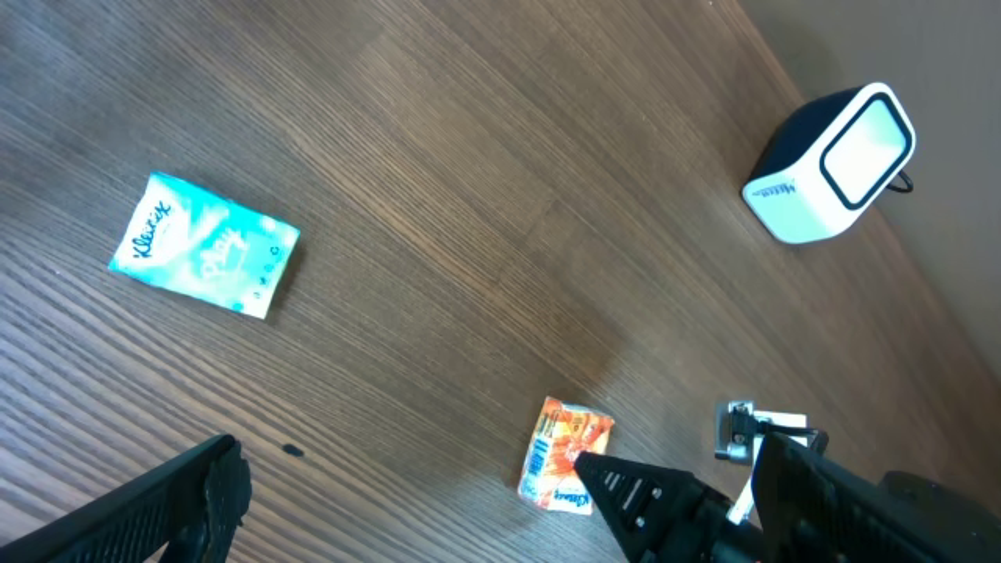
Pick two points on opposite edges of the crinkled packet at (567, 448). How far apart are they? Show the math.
Physical span ≈ 7.3 cm
Opposite edges: (552, 509), (578, 406)
Apparent span = √((578 - 552)² + (509 - 406)²) = 106 px
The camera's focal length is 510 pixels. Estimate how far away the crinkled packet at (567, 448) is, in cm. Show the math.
Distance from the camera = focal length × physical span / apparent span = 510 × 7.3 / 106 = 35.1 cm
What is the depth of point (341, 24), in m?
0.311
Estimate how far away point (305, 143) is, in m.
0.302
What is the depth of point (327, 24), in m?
0.308
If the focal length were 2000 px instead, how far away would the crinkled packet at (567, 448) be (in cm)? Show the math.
Distance from the camera = focal length × physical span / apparent span = 2000 × 7.3 / 106 = 137.7 cm
